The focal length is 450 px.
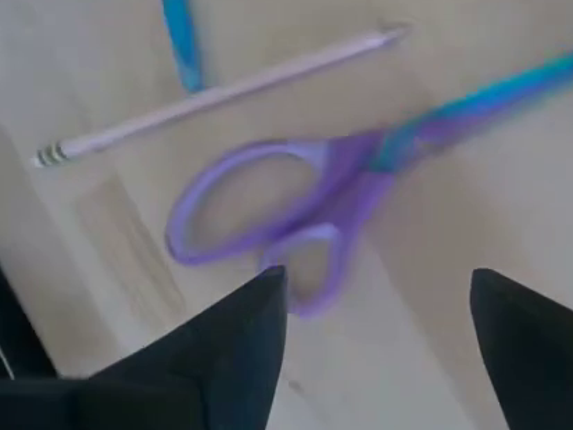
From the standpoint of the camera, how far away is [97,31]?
8.23 inches

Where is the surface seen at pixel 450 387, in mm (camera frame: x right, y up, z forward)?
(66, -70, 172)

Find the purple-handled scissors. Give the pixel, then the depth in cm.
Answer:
(315, 208), 18.2 cm

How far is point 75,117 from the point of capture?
221 mm

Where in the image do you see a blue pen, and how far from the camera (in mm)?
(175,27), 194 mm

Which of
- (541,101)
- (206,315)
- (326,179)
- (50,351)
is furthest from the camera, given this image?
(50,351)

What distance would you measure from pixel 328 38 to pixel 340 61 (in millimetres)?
11

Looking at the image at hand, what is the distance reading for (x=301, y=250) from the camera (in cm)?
18.7

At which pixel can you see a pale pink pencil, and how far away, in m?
(218, 93), 0.192 m

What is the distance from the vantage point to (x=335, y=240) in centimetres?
18.0

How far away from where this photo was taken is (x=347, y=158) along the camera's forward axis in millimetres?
174

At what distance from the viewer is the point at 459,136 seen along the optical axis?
0.519 feet

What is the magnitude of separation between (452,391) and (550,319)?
12.0cm

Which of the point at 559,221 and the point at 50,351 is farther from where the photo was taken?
the point at 50,351

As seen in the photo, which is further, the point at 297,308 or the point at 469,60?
the point at 297,308

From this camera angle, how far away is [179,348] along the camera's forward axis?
6.5 cm

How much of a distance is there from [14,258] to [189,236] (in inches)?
4.17

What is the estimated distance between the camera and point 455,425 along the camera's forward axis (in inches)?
6.83

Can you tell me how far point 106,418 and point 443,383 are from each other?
163 mm

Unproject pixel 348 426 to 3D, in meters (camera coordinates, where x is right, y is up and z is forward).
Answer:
(0.027, -0.091, 0.190)
